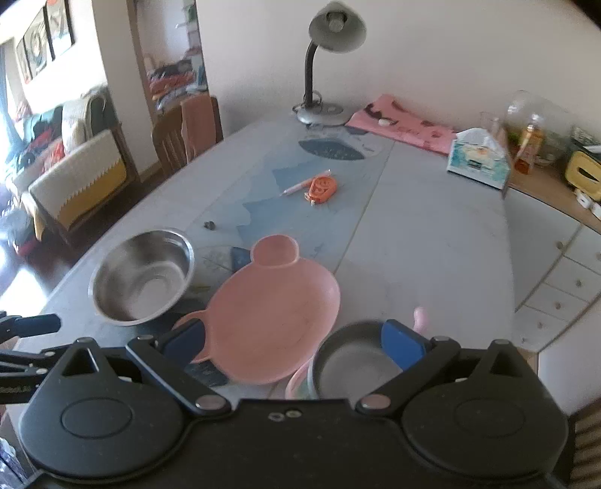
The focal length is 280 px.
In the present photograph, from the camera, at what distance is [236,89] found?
1.122 meters

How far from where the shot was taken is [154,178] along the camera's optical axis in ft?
6.888

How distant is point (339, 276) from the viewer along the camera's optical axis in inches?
16.92

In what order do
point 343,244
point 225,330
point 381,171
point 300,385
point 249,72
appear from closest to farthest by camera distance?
point 300,385 → point 225,330 → point 343,244 → point 381,171 → point 249,72

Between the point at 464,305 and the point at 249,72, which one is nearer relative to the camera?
the point at 464,305

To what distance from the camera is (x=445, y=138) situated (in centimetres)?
70.6

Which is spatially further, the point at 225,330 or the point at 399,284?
the point at 399,284

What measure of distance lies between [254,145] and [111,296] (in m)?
0.550

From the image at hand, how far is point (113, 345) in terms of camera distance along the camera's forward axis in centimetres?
35.5

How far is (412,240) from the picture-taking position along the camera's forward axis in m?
0.473

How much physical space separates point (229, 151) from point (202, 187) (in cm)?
17.7

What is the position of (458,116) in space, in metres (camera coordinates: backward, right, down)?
(-0.781, 0.581, -0.498)

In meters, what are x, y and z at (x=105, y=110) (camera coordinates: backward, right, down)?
(-1.505, -1.404, -1.082)

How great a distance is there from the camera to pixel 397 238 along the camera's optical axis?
0.478 meters

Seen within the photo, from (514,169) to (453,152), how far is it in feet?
0.803

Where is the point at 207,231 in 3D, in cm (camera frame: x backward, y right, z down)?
(-51.3, -16.7, -4.8)

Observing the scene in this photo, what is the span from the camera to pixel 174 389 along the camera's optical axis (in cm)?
5.8

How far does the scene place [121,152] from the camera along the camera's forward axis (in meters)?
1.728

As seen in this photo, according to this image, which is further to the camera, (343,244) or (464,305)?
(343,244)

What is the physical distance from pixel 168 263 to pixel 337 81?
90.6 centimetres

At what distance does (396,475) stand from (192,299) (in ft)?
1.366

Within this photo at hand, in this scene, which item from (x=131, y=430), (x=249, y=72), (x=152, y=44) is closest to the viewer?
(x=131, y=430)

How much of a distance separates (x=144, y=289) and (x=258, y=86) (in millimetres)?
1031
